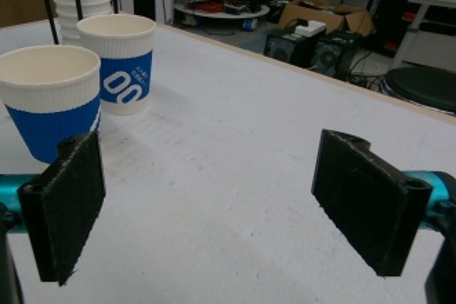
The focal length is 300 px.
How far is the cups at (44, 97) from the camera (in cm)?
22.4
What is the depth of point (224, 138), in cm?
31.6
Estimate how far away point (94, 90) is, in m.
0.235
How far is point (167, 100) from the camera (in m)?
0.374
